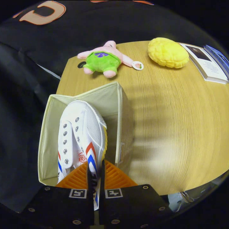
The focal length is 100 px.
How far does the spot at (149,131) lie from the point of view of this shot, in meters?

0.316 meters

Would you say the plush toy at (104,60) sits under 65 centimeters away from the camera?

yep

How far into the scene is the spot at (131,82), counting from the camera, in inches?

15.3 inches

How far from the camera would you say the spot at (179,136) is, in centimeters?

27.8 centimeters

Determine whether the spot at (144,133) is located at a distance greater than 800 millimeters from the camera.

nope

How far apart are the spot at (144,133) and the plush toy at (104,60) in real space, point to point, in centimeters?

32.4 centimeters

